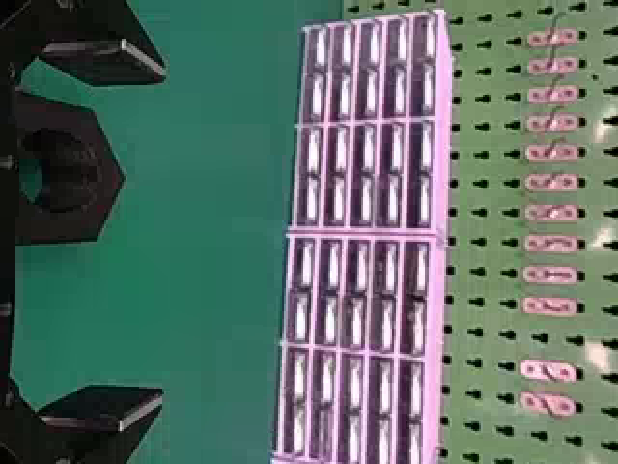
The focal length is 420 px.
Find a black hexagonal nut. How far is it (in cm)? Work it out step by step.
Pixel: (62, 140)
Edges: (68, 105), (72, 241)
Apparent size = sqrt((72 - 68)^2 + (241 - 105)^2) = 136 px
Physical size: about 8.3 cm
Depth = focal length * physical size / apparent size = 420 * 8.3 / 136 = 25.6 cm
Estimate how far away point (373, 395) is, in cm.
57.1
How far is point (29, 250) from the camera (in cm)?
27.8
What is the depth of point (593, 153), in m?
0.655
